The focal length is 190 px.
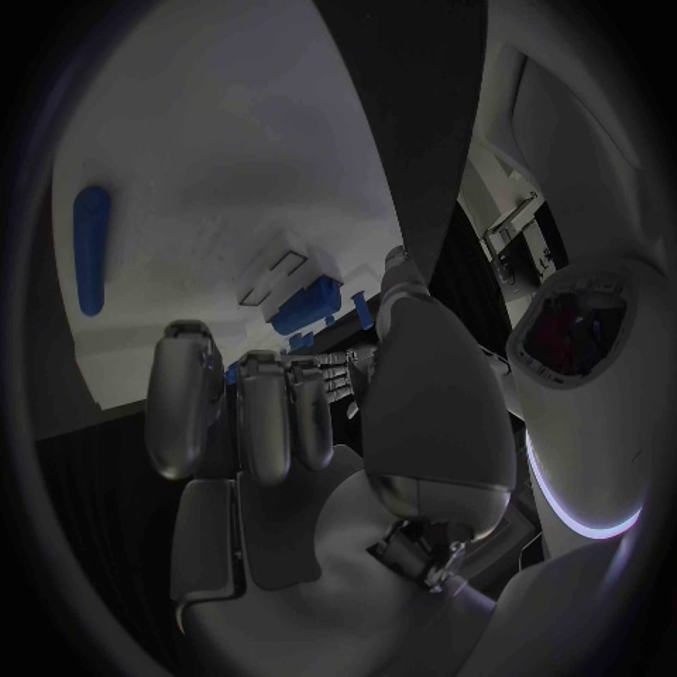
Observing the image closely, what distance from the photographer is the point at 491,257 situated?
1018 millimetres

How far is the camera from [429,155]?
0.328 ft

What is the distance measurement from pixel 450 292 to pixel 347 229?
50.03 inches

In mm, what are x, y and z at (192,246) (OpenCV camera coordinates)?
(-74, -39, 79)

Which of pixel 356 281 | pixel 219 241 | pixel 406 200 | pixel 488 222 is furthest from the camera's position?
pixel 488 222

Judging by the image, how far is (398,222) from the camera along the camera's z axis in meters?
0.164

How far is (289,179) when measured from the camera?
0.260 feet

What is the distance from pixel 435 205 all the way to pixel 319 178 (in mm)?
143

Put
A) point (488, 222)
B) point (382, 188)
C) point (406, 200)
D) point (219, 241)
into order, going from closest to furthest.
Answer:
point (219, 241) < point (382, 188) < point (406, 200) < point (488, 222)

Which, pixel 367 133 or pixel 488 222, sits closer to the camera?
pixel 367 133

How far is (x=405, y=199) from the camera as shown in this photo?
0.448ft

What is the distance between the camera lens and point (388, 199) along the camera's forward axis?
0.128m

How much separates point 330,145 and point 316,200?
1.19 inches

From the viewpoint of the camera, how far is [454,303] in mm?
1119

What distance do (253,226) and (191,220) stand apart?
34 mm

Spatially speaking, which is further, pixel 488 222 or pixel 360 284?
pixel 488 222

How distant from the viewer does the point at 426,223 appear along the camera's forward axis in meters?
0.191

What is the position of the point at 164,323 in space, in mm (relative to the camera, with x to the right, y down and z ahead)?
(-132, -9, 114)

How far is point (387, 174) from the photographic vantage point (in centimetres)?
10.4

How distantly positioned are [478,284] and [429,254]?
1080 millimetres

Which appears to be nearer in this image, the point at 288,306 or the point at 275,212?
the point at 275,212

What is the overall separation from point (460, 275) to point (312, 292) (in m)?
1.308

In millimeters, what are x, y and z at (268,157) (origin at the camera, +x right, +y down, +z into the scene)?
(-27, -61, 64)
